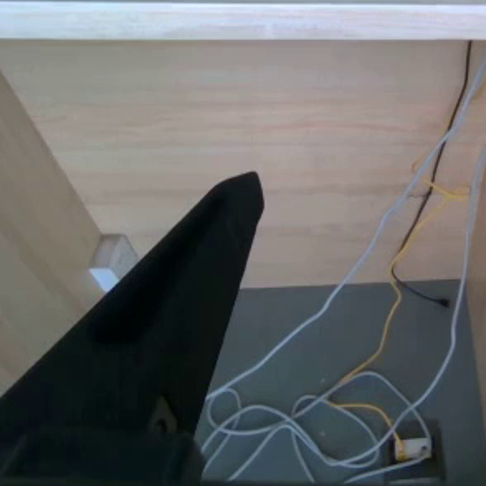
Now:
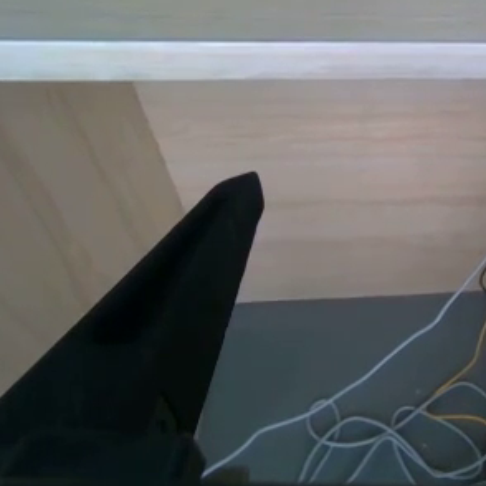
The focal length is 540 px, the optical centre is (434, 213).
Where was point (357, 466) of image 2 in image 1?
[252, 454]
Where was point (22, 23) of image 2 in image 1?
out of view
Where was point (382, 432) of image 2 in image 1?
[281, 420]
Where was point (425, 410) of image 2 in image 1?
[327, 399]
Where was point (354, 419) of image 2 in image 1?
[255, 407]
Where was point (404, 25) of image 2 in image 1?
out of view
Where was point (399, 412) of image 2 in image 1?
[300, 401]
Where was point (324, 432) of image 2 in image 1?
[223, 420]
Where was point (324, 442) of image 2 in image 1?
[222, 429]
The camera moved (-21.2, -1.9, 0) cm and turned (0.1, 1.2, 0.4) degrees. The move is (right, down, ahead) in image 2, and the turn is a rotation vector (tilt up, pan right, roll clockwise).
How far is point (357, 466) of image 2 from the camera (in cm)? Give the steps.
In image 1: (252, 454)
Lens distortion: small
With the camera's turn undone = (252, 454) rotated by (-0.1, -1.2, -0.4) degrees = (241, 458)
Disparity in x = 241 - 357 = -116 px
Pixels from centre = 241 - 434 = -193 px
Depth = (focal length × move right - pixels from centre × move ahead) / disparity = (540 × (-21.2) - (-193) × 0) / (-116) = (-11448 - 0) / (-116) = -11448 / (-116) = 98.7 cm
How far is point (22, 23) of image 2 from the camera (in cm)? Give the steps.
In image 1: out of view, so can't triangulate
Depth ≈ 22.7 cm
